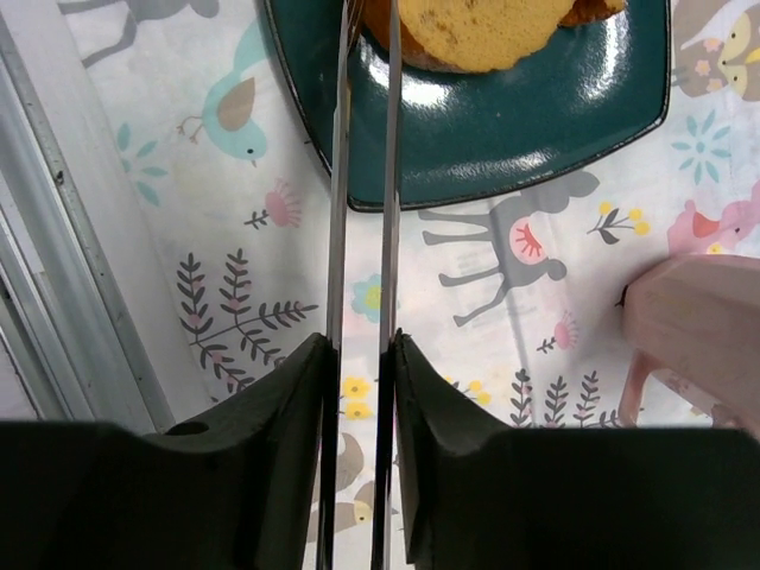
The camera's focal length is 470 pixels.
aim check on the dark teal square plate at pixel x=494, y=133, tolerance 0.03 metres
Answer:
No.
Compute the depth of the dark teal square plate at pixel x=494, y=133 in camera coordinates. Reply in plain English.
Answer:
About 0.228 metres from the camera.
